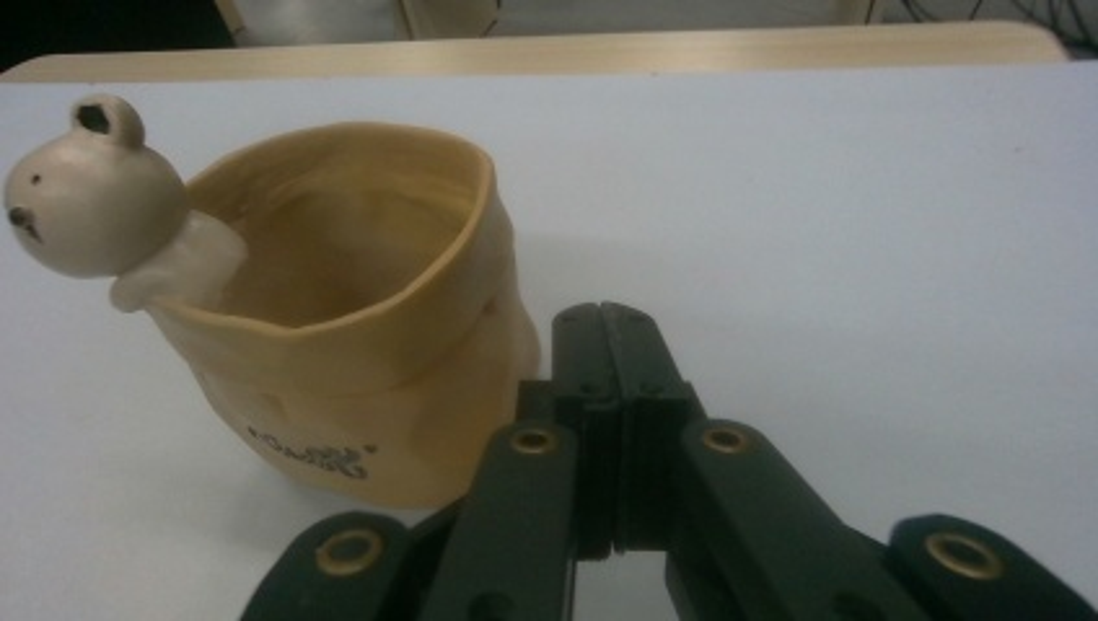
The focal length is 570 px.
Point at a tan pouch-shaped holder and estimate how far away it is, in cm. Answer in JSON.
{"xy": [361, 355], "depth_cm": 10.3}
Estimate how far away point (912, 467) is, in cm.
14.2
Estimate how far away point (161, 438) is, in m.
0.18
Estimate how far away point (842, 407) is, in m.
0.16
